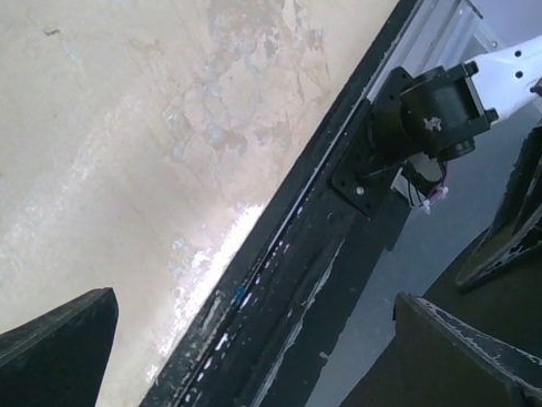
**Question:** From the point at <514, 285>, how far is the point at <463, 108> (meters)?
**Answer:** ~0.303 meters

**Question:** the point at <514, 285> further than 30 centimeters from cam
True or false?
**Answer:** False.

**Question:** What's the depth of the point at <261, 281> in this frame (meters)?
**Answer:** I'd estimate 0.474 meters.

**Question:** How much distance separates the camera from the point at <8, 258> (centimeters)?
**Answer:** Estimated at 38.0 centimeters.

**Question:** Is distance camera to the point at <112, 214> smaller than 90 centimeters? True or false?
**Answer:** True.

